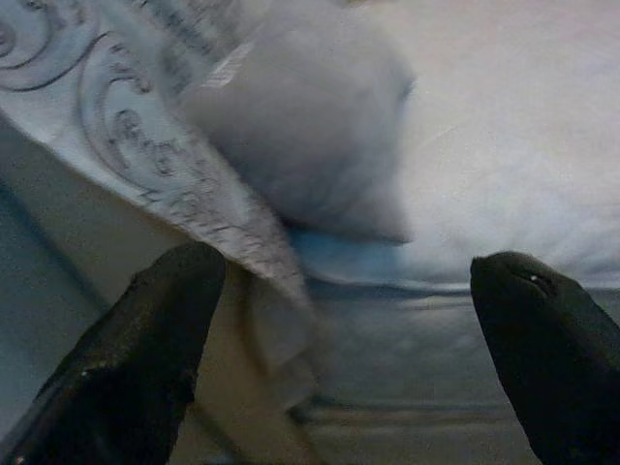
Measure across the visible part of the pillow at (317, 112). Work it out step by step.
Actual size ≈ 21.6 cm
Endpoints: (244, 41), (397, 190)
Size in the image = √((397 − 244)² + (190 − 41)²) = 214 px
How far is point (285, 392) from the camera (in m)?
0.533
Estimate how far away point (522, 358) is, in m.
0.079
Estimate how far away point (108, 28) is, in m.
0.267
